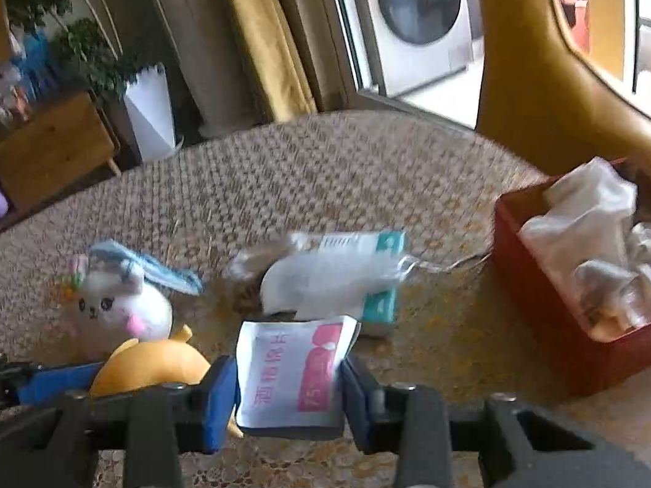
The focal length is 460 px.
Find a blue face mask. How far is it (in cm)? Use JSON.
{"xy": [110, 252], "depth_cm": 41.6}
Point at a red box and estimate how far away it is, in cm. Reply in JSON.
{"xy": [589, 363], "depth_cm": 26.2}
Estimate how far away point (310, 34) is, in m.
1.591
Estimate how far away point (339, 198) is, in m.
0.547
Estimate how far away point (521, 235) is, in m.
0.333
